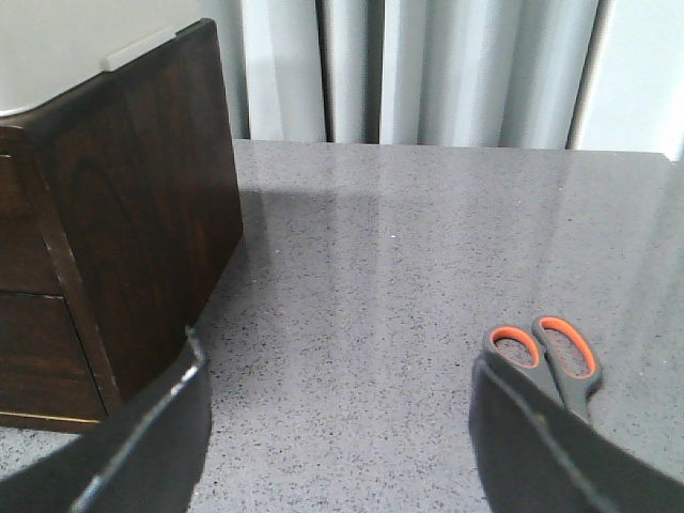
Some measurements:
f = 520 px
* **dist the surface at (169, 43) to the surface at (109, 406):** 9.3 inches
* **the scissors depth from viewpoint:** 14.9 inches
